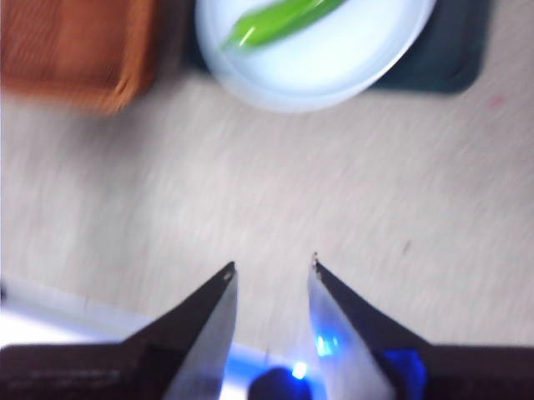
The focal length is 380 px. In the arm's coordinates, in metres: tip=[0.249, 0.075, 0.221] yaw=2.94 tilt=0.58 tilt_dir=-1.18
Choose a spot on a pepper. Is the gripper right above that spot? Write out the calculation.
Pepper: at (284, 18)
Spot straight below the gripper: (359, 258)
Gap right in the image ≈ -0.053 m
Gap up in the image ≈ 0.198 m
Image right, in the arm's axes = (cos(yaw), sin(yaw)) = (cos(2.94), sin(2.94)) = (-0.980, 0.200)
Image up, in the arm's axes = (-sin(yaw), cos(yaw)) = (-0.200, -0.980)
Move = gap right × image right + gap up × image up = -0.053 × (-0.980, 0.200) + 0.198 × (-0.200, -0.980) = (0.012, -0.205) m
Goal = tip + move = (0.249, 0.075) + (0.012, -0.205) = (0.261, -0.130) m
Length of the move = √(0.012² + (-0.205)²) = 0.205 m
Lined up (within 0.02 m)? 0.205 ≥ 0.02, so no
